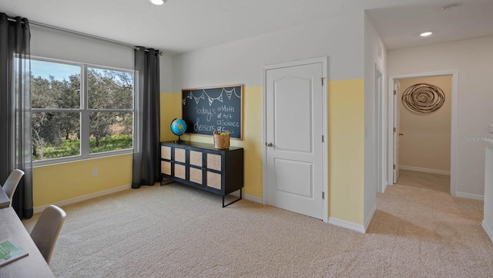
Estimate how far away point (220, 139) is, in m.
3.691
